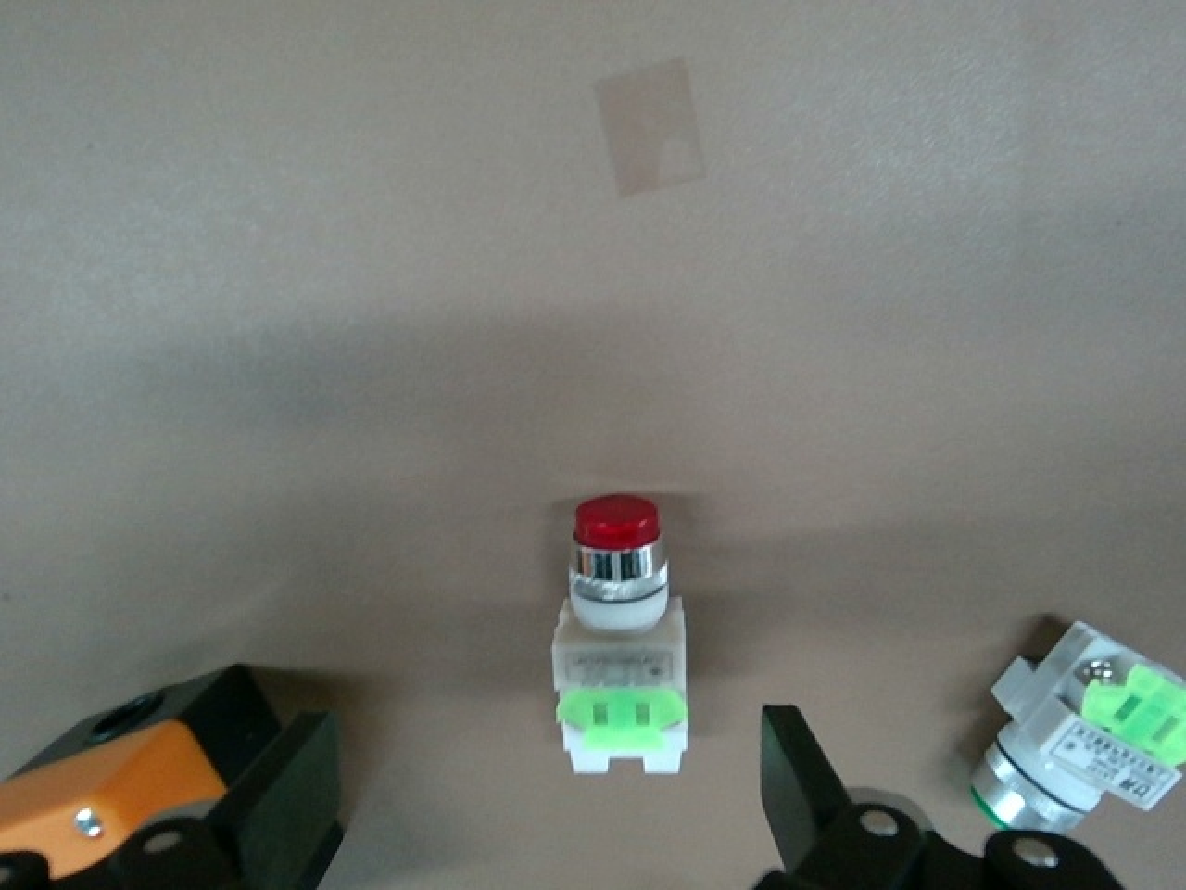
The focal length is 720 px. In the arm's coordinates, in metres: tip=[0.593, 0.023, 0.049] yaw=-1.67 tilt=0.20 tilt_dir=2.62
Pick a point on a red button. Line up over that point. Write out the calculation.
Red button: at (625, 640)
Where the gripper would land: (571, 646)
Offset right in the image ≈ 0.015 m
Offset up in the image ≈ 0.001 m
Image right, in the arm's axes = (cos(yaw), sin(yaw)) = (cos(-1.67), sin(-1.67)) = (-0.099, -0.995)
Image up, in the arm's axes = (-sin(yaw), cos(yaw)) = (0.995, -0.099)
Move = offset right * image right + offset up * image up = 0.015 * (-0.099, -0.995) + 0.001 * (0.995, -0.099) = (0.000, -0.015) m
Target = tip + move = (0.593, 0.023) + (0.000, -0.015) = (0.593, 0.008) m
Length of the move = sqrt(0.000^2 + (-0.015)^2) = 0.015 m
Already lined up (within 0.02 m)? 0.015 < 0.02, so yes
